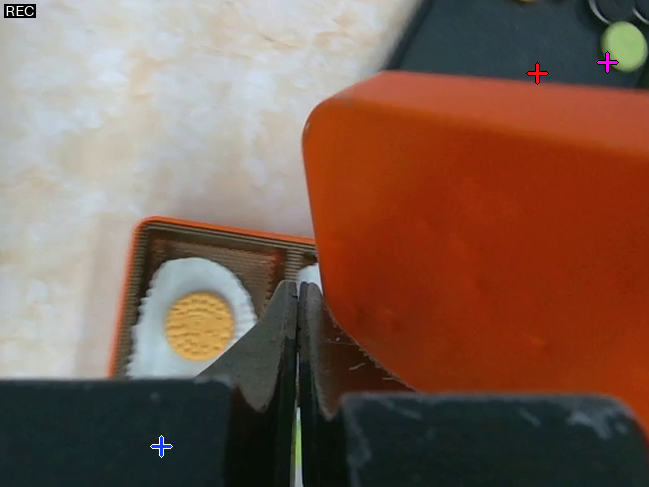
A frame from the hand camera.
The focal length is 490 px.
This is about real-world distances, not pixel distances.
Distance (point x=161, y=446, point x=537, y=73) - 19.8 inches
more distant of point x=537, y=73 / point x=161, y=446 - Point x=537, y=73
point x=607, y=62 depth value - 18.9 inches
